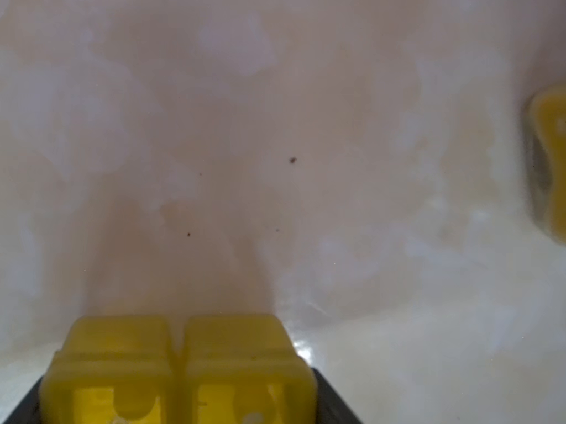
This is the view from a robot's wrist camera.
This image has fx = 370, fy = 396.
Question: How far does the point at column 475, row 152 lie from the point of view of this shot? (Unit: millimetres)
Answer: About 125 millimetres

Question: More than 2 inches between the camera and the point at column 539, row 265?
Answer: Yes

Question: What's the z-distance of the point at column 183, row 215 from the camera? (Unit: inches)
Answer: About 4.1 inches

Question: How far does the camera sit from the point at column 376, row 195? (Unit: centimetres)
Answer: About 11.9 centimetres

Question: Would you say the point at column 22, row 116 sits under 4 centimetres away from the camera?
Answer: No

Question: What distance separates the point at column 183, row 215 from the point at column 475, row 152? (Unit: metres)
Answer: About 0.086 metres

